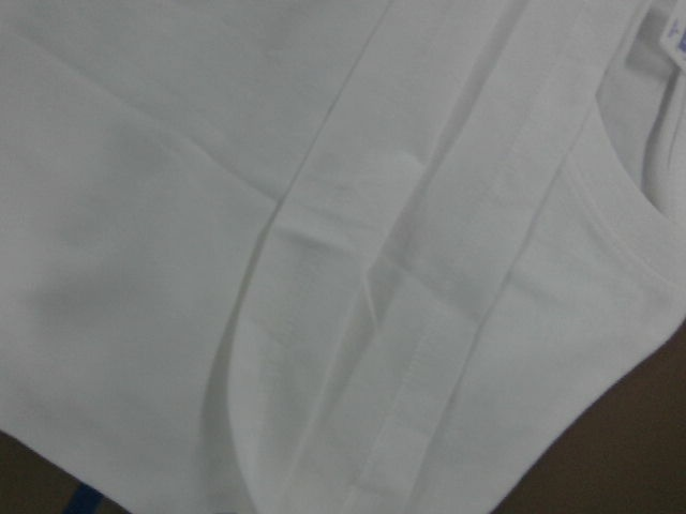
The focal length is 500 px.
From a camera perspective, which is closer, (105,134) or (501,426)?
(105,134)

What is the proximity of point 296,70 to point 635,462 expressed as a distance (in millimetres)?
223

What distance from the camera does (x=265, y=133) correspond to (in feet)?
0.642

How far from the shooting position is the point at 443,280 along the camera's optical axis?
20.4 centimetres

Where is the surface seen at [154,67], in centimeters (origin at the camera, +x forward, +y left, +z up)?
(18.9, 7.2, 7.2)

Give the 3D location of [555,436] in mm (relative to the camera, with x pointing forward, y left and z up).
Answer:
(210, -90, -77)

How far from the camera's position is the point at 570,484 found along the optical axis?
213mm

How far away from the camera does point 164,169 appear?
0.188 meters

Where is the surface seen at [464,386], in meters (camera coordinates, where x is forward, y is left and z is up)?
(0.204, -0.049, -0.054)

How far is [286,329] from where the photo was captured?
0.194m

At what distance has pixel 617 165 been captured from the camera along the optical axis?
21.5 cm

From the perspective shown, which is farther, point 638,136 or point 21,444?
point 638,136

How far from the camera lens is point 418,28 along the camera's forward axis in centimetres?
20.4

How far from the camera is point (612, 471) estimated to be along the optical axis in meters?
0.216

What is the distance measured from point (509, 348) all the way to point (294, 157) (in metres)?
0.119

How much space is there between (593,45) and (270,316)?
179 mm

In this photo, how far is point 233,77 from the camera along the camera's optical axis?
194mm

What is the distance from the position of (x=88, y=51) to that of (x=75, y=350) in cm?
11.2

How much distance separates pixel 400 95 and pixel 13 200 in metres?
0.151

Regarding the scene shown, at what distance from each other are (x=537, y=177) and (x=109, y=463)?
203mm
